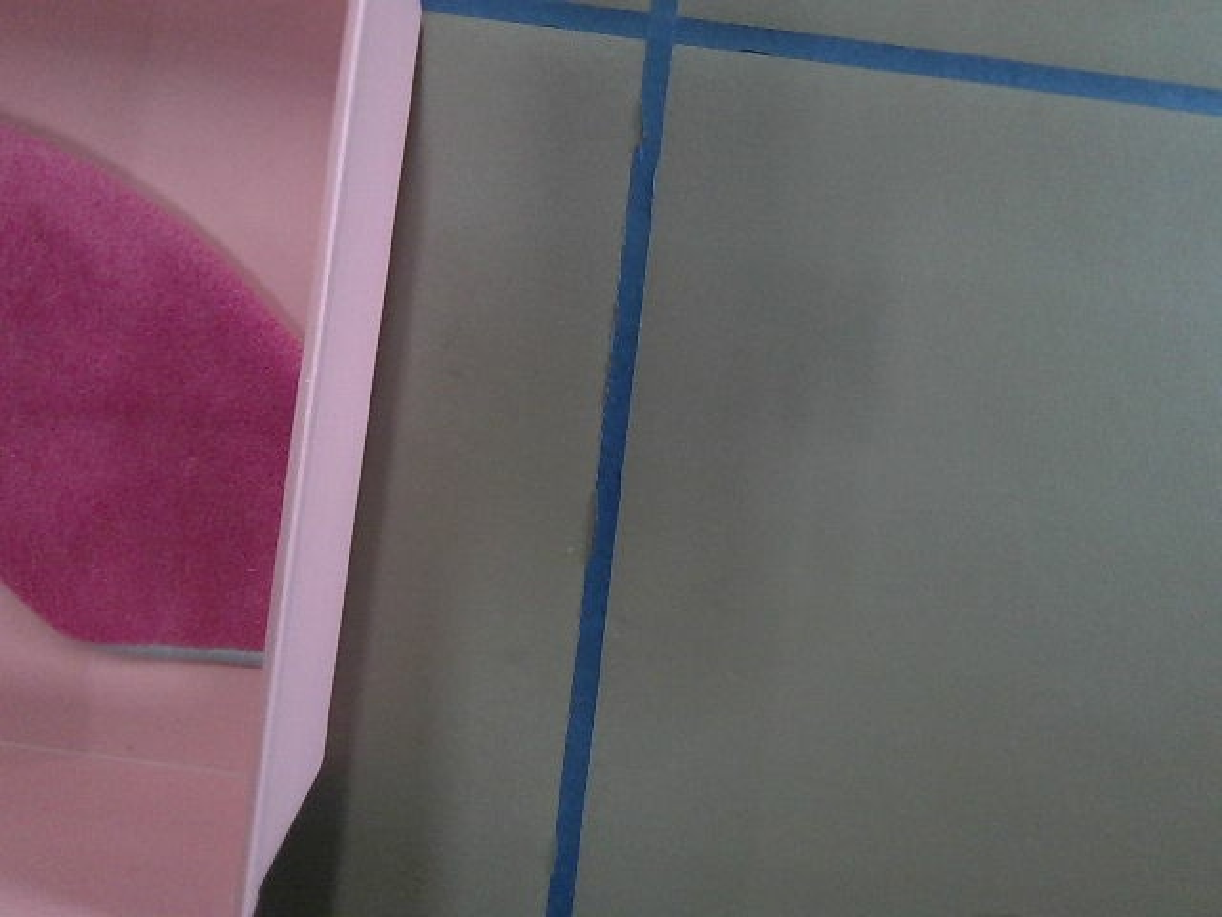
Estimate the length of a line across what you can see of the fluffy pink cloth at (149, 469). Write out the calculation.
Physical size ≈ 16.5 cm
Edges: (149, 203), (149, 642)
Size in the image = 642 − 203 = 439 px
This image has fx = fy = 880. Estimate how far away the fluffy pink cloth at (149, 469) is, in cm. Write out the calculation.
Distance = focal length × physical size / size in the image = 880 × 16.5 / 439 = 33.1 cm
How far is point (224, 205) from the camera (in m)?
0.330
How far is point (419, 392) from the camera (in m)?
0.338
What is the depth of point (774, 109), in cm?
33.8
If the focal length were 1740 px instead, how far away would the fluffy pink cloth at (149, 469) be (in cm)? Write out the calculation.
Distance = focal length × physical size / size in the image = 1740 × 16.5 / 439 = 65.4 cm
